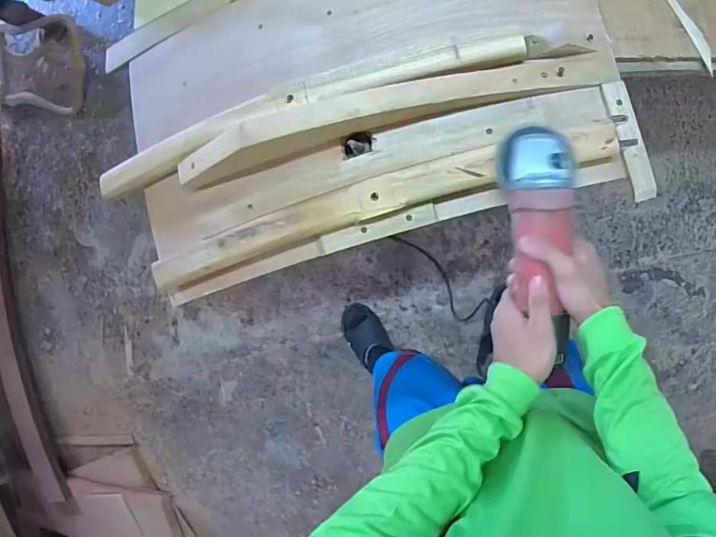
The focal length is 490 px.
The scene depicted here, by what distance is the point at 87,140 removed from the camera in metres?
1.720

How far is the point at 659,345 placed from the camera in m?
1.211

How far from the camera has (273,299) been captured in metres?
1.542

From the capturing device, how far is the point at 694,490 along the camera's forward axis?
0.323m

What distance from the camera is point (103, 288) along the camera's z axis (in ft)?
5.666

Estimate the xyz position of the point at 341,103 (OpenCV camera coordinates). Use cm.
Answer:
(-2.8, -19.5, 55.7)

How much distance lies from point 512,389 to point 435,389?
1.082 feet

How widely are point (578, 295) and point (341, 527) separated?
318mm

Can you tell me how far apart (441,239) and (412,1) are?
873mm

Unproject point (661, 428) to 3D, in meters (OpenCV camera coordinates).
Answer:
(0.274, 0.146, 0.363)

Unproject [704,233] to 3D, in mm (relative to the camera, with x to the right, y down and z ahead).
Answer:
(993, -129, 1151)

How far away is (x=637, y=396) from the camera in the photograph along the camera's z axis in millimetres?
387

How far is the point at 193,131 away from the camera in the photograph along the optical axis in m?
0.648

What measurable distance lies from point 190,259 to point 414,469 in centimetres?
43.2

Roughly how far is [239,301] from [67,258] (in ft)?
2.935

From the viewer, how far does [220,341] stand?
159.8cm

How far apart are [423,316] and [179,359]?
2.959 ft

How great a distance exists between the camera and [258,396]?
5.106 ft
